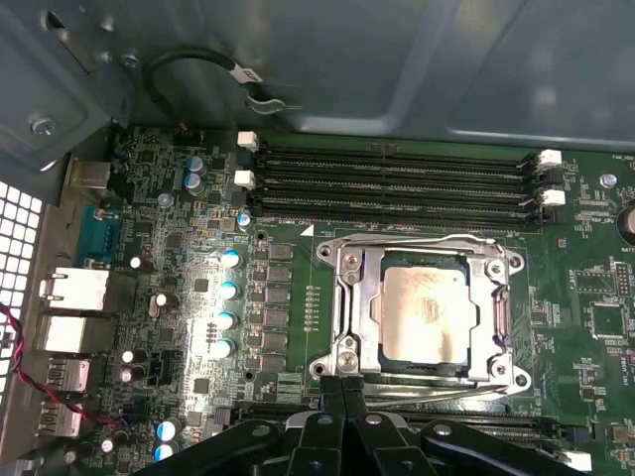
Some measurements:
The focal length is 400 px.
> Measure the straight-line distance from the cpu cover near (357, 298) to the spot at (136, 461). In millimetres, please.
122 millimeters
> Measure the straight-line distance from the spot at (392, 440) to the spot at (422, 136). In millimetres, please.
154 millimeters
> Measure the straight-line distance from the spot at (408, 180) to the spot at (277, 92). In millimetres, please.
77 millimeters
> Measure the straight-line distance from the spot at (377, 326) to the spot at (37, 128). In millimetres, please.
152 millimeters
> Checking: how far is the cpu cover near (357, 298) from my camera right now? In millimetres, please.
183 millimeters
> The spot at (408, 180) is less than 400 millimeters from camera, true?
Yes
